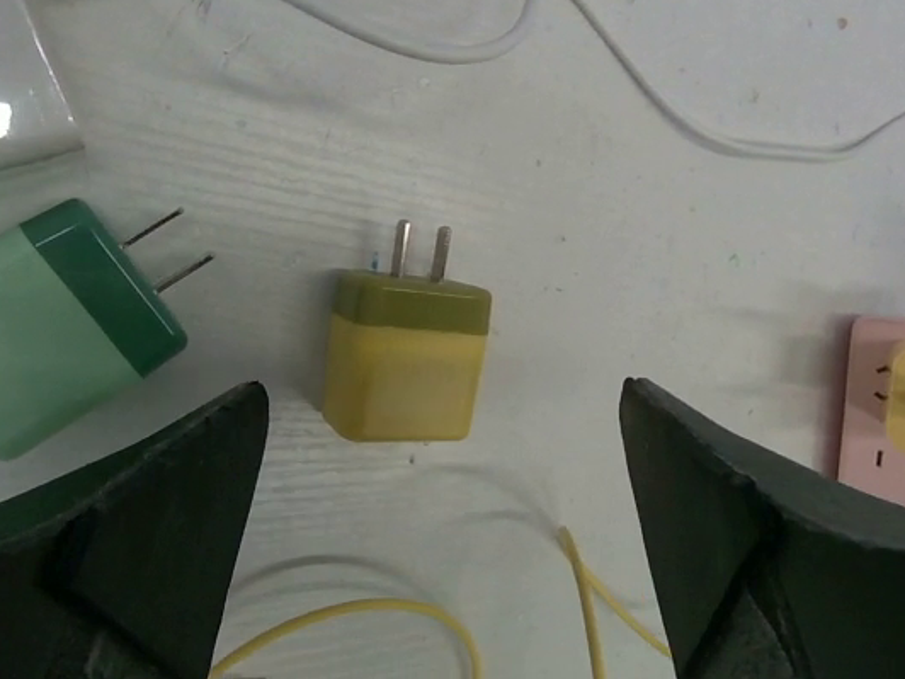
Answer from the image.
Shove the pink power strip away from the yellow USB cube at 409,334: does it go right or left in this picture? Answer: right
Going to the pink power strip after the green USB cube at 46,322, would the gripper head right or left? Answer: right
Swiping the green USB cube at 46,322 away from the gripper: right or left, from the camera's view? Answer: left
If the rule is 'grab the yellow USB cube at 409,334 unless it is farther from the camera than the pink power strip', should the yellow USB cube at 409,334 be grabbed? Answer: yes
